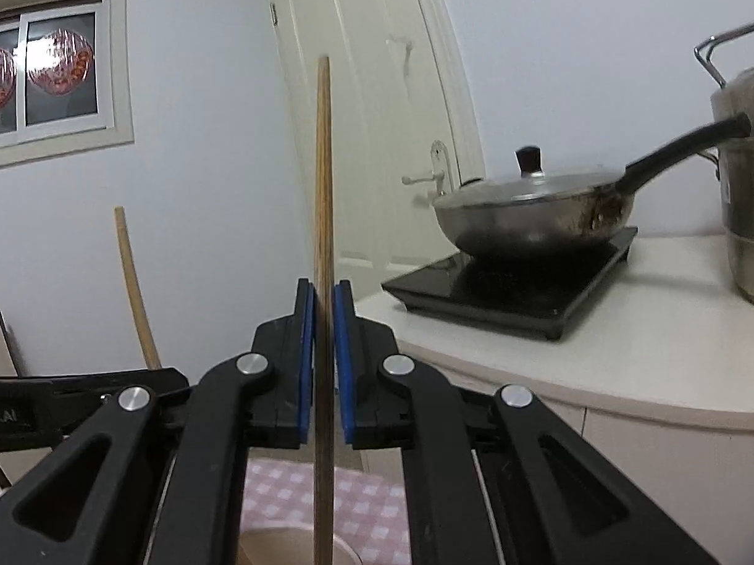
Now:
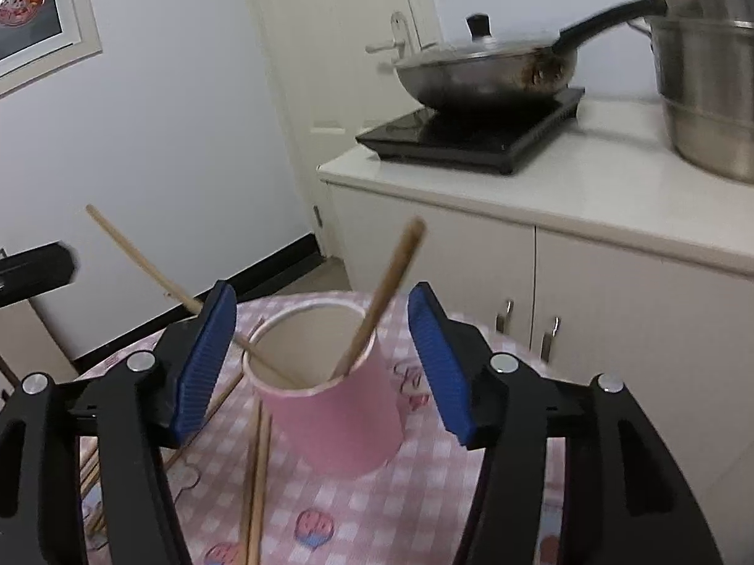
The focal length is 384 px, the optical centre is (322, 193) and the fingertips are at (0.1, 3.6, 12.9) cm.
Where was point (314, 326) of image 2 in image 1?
[286, 551]
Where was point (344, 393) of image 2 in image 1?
out of view
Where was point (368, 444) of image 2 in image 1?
out of view
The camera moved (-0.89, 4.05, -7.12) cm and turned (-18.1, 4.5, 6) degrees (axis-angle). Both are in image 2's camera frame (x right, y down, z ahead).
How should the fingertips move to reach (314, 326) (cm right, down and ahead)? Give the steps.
Same point in image 1: (286, 551)
Lens distortion: too large to triangulate
Depth ≈ 24.6 cm
Right of the camera ≈ -0.5 cm
Down from the camera ≈ 8.9 cm
Offset = (right, down, depth) - fingertips = (-0.5, 8.9, 24.6) - (0.1, 3.6, 12.9) = (-0.6, 5.3, 11.7) cm
Between the fingers? no
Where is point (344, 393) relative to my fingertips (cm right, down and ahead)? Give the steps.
Same point in image 1: out of view, so can't triangulate
Depth ≈ 17.9 cm
Right of the camera ≈ 1.1 cm
Down from the camera ≈ 10.3 cm
Offset = (right, down, depth) - fingertips = (1.1, 10.3, 17.9) - (0.1, 3.6, 12.9) = (1.0, 6.7, 5.0) cm
Between the fingers? no
